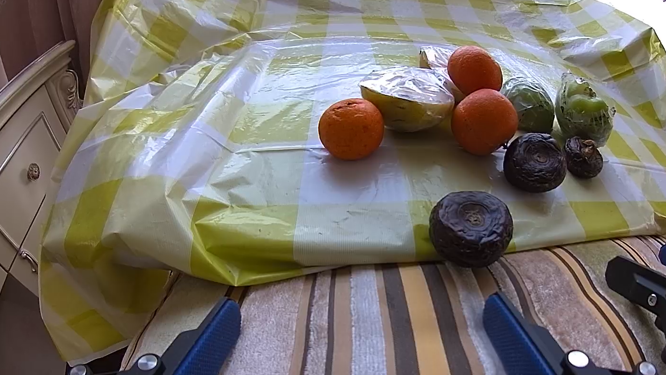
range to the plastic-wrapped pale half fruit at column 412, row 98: 16.2 centimetres
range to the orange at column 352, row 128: 15.3 centimetres
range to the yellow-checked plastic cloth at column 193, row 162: 14.6 centimetres
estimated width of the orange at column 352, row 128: 3.7 centimetres
